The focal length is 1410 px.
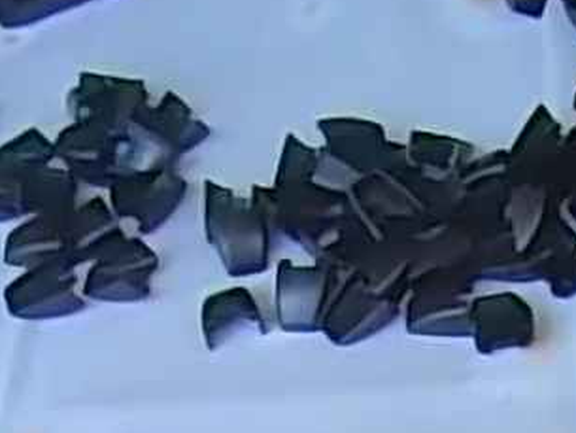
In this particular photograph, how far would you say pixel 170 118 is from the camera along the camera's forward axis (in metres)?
0.522

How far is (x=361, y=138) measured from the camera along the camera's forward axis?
488 millimetres

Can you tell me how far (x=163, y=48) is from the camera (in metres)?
0.550

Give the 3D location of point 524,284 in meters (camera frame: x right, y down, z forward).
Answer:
(0.074, 0.021, 0.439)

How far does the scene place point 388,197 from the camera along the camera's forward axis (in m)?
0.465

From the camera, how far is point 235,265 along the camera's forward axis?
18.78 inches

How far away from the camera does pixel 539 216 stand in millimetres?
447

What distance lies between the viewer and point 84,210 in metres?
0.499

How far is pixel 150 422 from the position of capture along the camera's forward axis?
1.443ft

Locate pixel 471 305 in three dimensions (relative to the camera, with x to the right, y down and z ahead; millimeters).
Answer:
(57, 28, 438)

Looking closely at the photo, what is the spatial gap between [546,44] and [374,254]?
118 millimetres

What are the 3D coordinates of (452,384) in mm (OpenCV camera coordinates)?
(50, 52, 429)

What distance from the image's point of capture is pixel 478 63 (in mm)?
521

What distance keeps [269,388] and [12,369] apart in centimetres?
8.4

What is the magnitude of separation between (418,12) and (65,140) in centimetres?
14.0
